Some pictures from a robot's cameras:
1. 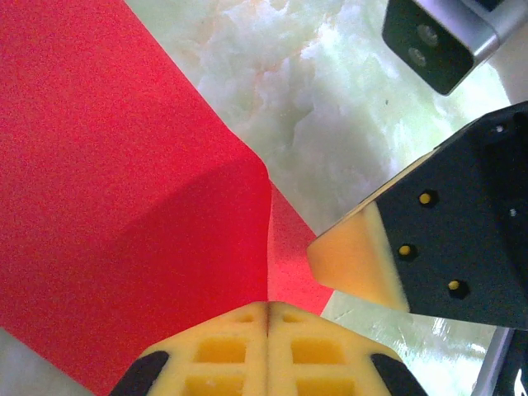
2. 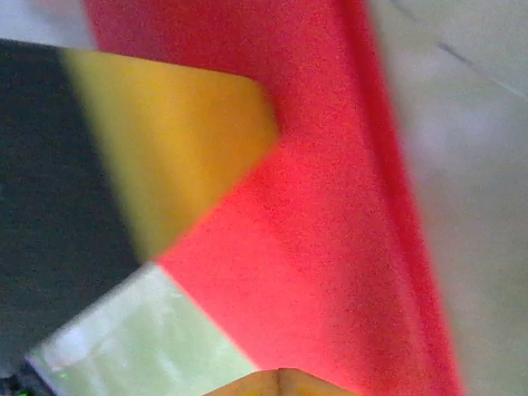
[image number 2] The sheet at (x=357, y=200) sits 3.3 inches from the camera.
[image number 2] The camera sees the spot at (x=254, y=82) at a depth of 3.5 inches.
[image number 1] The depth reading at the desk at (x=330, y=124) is 6.9 inches.
